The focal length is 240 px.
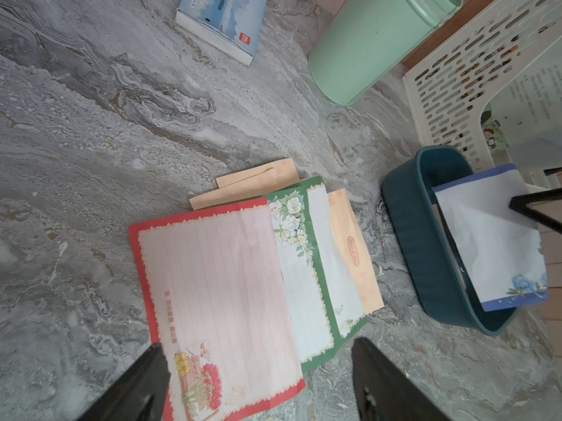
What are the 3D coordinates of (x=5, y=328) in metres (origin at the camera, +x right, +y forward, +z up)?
(-0.182, 0.137, -0.073)

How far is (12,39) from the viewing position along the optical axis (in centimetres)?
18.1

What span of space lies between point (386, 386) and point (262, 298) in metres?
0.160

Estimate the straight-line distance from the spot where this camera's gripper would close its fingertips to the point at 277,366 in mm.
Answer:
146

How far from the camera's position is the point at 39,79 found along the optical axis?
18.4 cm

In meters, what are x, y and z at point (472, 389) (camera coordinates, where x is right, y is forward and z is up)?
(0.276, 0.365, -0.245)

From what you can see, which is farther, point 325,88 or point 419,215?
point 325,88

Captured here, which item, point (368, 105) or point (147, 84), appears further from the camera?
point (368, 105)

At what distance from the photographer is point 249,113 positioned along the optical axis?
11.43 inches

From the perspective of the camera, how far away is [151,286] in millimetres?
186

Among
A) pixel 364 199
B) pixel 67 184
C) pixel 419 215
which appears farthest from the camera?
pixel 364 199

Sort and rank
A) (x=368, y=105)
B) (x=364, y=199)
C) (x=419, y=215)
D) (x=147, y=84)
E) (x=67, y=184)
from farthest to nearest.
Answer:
(x=368, y=105) > (x=364, y=199) > (x=419, y=215) > (x=147, y=84) > (x=67, y=184)

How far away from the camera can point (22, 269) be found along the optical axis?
14.9cm

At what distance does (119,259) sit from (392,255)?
337mm

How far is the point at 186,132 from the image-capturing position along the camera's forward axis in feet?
0.790

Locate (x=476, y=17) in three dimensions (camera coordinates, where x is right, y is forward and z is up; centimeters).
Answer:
(31.8, 42.5, 29.7)

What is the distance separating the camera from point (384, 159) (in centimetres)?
40.8

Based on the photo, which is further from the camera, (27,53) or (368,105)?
(368,105)

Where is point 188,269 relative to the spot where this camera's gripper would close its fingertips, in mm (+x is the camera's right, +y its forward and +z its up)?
(-74, 106, 3)

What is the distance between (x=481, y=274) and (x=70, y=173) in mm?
479

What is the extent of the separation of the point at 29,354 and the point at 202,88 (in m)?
0.266

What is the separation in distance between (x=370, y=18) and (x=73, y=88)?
0.316m

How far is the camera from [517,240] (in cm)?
32.8

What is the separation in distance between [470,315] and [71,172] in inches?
17.13

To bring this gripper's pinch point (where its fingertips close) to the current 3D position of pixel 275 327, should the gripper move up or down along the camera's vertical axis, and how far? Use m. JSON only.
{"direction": "down", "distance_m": 0.051}

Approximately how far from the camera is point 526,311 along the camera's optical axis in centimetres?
52.1

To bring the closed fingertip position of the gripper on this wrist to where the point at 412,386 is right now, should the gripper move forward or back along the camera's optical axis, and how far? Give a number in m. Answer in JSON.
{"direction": "back", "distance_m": 0.023}
